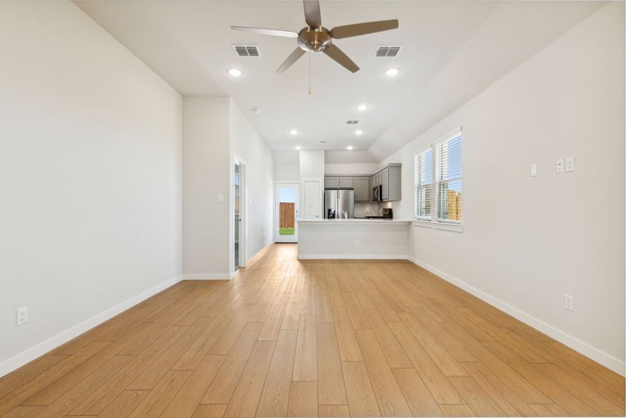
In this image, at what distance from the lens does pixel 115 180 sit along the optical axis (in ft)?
9.11

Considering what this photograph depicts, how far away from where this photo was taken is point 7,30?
182 centimetres

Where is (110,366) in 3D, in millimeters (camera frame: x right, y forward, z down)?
(-1425, 1877, 1107)

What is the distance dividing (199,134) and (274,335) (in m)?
3.27

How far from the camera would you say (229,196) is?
4.21 metres

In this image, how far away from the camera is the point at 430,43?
9.15ft

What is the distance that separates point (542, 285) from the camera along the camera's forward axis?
2439 mm

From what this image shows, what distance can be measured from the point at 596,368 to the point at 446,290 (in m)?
1.80

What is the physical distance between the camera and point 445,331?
2414mm

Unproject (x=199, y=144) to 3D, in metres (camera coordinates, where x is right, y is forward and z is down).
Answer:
(-1.77, 4.19, -1.01)

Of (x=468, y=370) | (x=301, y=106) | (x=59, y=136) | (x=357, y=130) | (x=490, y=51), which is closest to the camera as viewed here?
(x=468, y=370)

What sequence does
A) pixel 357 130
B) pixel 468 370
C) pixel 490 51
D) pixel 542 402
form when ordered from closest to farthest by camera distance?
pixel 542 402, pixel 468 370, pixel 490 51, pixel 357 130

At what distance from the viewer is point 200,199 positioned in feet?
13.7

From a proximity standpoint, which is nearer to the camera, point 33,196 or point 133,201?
point 33,196

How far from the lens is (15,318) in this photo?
6.09 ft

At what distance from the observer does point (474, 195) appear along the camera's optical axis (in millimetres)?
3504

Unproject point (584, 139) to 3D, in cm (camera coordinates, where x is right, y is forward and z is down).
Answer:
(209, 206, -53)

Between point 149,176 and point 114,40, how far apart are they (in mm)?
1469

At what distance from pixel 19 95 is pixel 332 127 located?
4759 mm

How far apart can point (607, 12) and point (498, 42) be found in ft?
2.48

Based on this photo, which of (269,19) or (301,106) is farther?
(301,106)

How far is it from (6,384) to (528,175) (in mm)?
4371

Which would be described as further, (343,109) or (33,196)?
(343,109)
